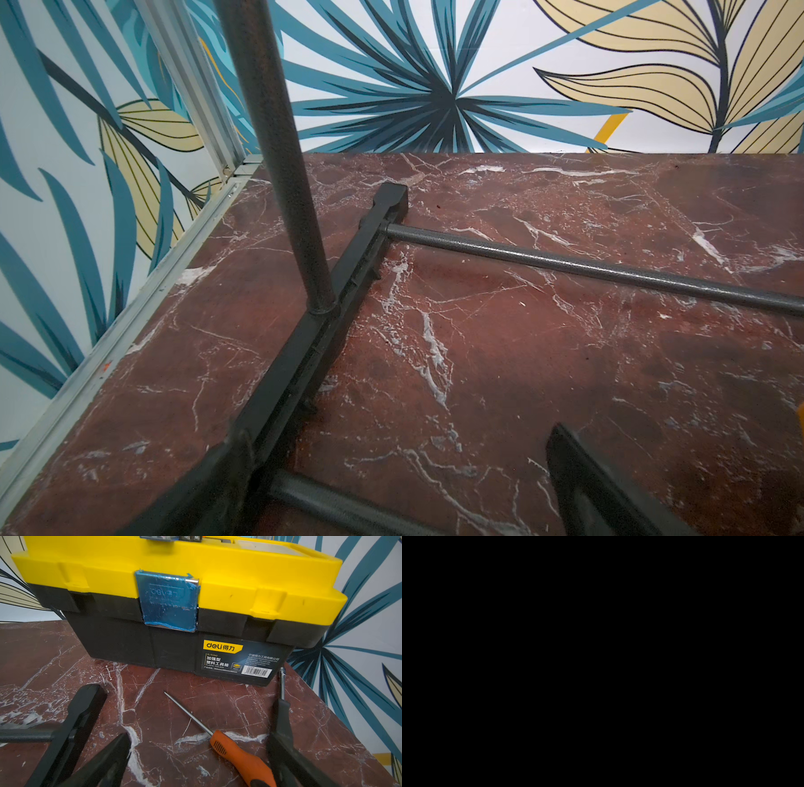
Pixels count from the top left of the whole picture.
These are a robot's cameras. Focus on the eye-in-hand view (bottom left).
1. Which horizontal and vertical shift centers the end effector on the orange-handled screwdriver located at (235, 755), in mm? Just the number. Use signs: + is right and up.
[42, -73]
2. How far are the gripper fingertips from the dark-handled driver located at (282, 710), in mm? Just the number.
164
3. How far into the scene is the orange-handled screwdriver located at (235, 755), counting from the camera, in mm? Just the number.
159
